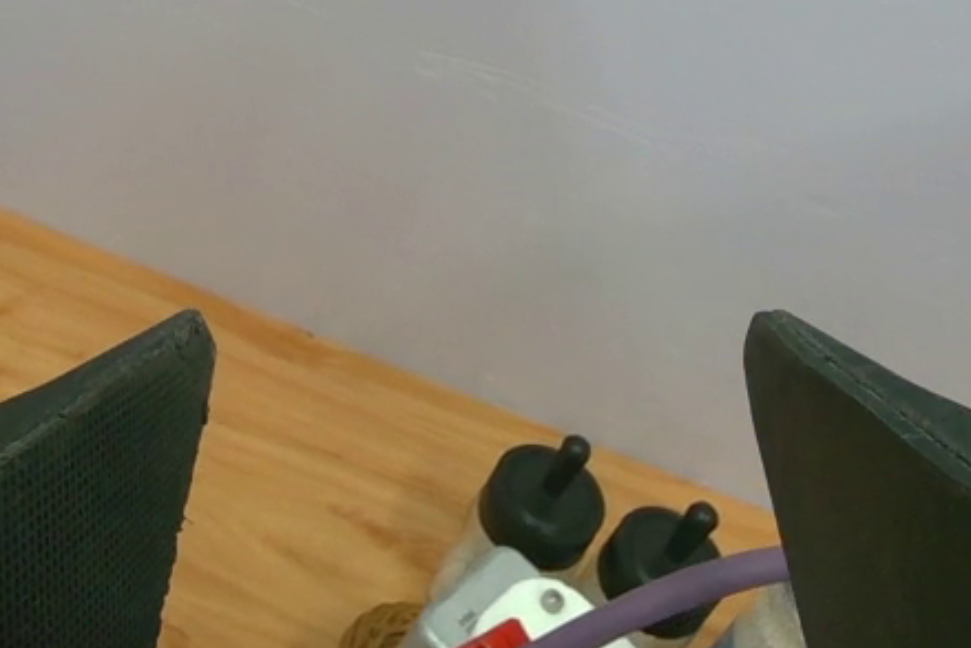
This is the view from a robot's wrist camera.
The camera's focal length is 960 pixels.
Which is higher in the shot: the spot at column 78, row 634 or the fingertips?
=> The fingertips
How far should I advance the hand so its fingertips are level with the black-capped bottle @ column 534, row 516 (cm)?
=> About 10.4 cm
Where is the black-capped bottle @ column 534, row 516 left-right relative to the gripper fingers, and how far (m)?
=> Right 0.020 m
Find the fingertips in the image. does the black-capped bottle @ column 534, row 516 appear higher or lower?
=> Lower
